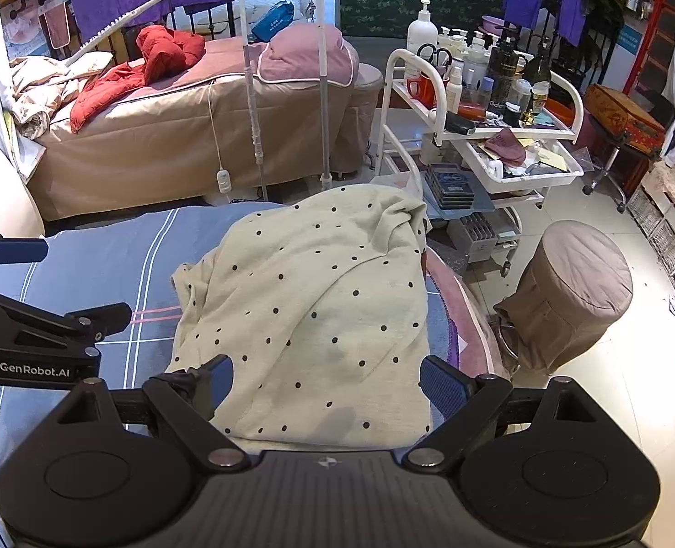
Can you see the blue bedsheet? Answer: yes
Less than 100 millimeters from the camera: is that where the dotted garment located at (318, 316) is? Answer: no
